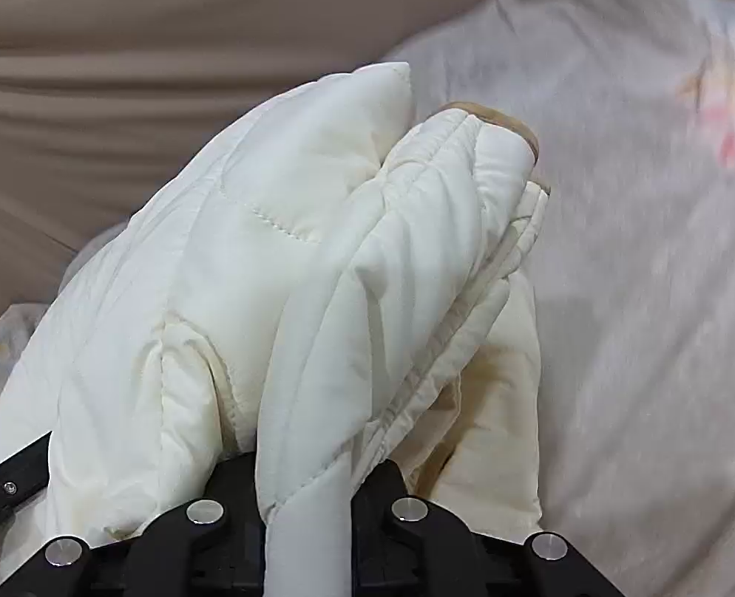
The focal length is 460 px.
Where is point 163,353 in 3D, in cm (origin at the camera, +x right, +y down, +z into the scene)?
(-4.3, 1.2, 9.1)

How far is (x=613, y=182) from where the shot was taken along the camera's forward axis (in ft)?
0.891

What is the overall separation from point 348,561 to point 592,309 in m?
0.200

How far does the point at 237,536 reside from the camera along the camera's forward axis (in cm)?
7.3

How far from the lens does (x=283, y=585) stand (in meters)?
0.065

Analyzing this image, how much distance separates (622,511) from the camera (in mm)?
148

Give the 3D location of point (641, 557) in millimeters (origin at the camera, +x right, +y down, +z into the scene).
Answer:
(107, 93, 130)

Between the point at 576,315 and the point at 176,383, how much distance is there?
20.6 cm

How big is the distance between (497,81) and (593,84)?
4.10 inches

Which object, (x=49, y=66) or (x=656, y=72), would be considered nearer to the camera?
(x=656, y=72)

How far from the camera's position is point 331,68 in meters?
0.580

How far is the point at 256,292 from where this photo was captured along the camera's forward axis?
0.093 m

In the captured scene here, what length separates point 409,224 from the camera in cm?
9.4

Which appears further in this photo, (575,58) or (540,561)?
(575,58)

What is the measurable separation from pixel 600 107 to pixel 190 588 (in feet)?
1.316

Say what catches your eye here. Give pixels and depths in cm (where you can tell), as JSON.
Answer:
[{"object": "grey floral blanket", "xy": [703, 292]}, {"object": "jacket", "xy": [334, 257], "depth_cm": 8.7}]

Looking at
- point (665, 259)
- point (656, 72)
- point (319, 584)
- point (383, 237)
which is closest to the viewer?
point (319, 584)

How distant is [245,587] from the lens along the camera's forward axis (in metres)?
0.063
